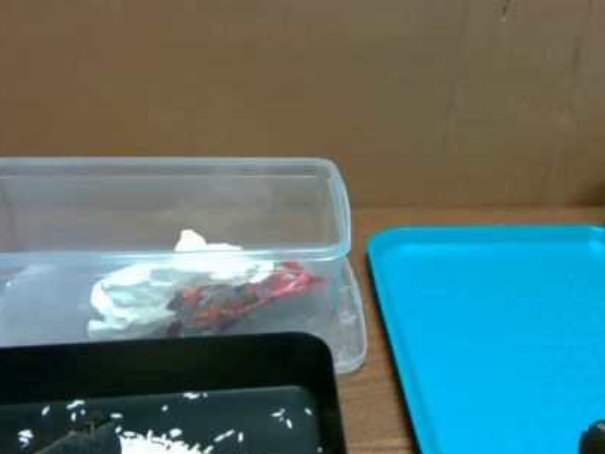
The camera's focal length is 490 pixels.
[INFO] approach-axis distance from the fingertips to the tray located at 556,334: 11 inches.
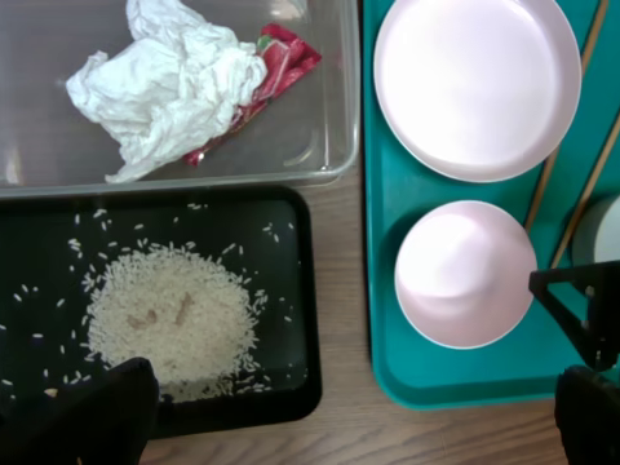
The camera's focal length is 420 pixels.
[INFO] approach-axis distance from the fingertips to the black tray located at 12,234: 9 inches.
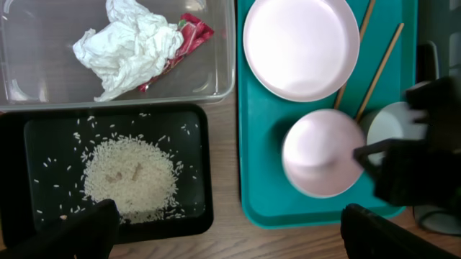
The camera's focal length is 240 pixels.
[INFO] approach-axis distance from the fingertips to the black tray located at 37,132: 9 inches.
